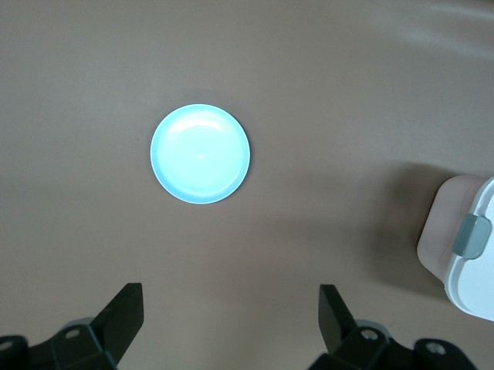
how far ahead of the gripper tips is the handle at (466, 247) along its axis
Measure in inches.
10.7 inches.
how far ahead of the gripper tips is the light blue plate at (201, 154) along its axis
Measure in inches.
16.3 inches.
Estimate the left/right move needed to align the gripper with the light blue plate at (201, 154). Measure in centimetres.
8.2 centimetres to the left.
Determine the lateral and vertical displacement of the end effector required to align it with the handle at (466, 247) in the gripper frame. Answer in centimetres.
33.1 centimetres to the right; 4.9 centimetres down.
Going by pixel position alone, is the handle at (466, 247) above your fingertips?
Yes.
